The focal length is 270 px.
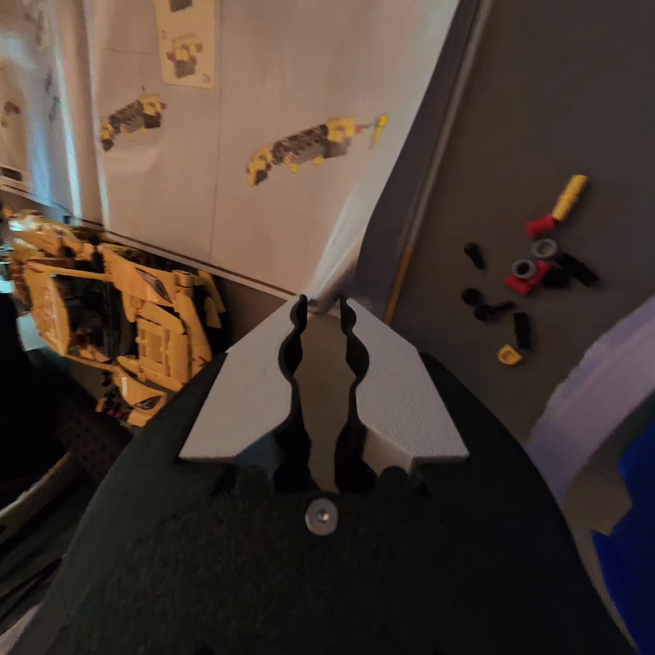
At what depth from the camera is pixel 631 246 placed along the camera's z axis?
103 millimetres

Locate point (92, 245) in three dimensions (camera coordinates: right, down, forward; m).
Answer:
(-0.176, -0.062, 0.207)

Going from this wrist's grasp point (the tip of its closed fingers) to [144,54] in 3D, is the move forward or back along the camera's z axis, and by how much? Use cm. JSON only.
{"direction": "forward", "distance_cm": 2.3}

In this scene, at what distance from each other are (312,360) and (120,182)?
20.9 centimetres

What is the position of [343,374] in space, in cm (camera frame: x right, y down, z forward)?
(1.1, 3.0, 17.9)

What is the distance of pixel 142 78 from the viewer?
18.2cm

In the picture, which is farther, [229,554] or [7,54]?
[7,54]

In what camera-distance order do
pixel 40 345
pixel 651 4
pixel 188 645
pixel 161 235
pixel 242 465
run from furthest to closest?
pixel 40 345, pixel 161 235, pixel 651 4, pixel 242 465, pixel 188 645

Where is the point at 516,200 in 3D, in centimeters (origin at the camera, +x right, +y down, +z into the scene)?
(8.0, -5.4, 11.7)

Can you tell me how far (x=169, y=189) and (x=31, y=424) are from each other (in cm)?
45.4

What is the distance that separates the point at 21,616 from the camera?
0.31m

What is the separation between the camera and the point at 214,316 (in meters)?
0.21

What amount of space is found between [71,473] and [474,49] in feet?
2.07

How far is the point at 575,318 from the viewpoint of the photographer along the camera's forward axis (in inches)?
4.57

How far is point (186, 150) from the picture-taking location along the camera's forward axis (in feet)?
0.62

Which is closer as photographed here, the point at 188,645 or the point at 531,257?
the point at 188,645

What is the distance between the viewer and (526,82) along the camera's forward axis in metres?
0.11

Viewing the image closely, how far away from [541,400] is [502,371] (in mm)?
20

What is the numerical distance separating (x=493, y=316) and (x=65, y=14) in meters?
0.35

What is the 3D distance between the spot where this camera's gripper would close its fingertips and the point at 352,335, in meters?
0.05

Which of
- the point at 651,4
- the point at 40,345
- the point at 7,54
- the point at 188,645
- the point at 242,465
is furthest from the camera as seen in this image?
the point at 40,345

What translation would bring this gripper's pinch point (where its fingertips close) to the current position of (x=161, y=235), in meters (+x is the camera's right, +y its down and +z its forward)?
(-0.129, -0.057, 0.062)

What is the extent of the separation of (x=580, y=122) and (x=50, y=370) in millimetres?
631

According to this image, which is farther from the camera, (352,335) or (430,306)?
(430,306)

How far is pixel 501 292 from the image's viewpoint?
0.13 meters

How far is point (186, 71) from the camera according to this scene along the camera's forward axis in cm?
17.0

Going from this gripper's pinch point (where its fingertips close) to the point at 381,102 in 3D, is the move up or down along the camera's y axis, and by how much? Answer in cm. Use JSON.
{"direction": "up", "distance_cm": 9.2}
